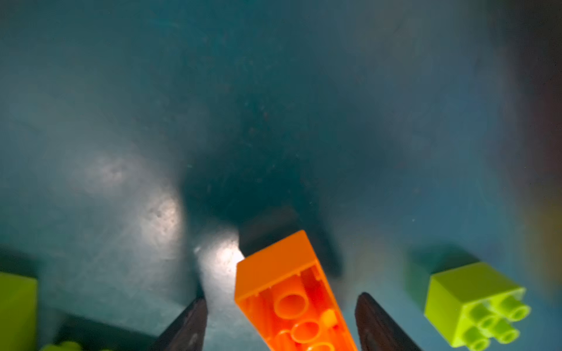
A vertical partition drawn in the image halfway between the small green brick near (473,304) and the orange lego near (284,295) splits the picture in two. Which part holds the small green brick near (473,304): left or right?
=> right
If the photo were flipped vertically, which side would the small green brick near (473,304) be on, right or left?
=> right
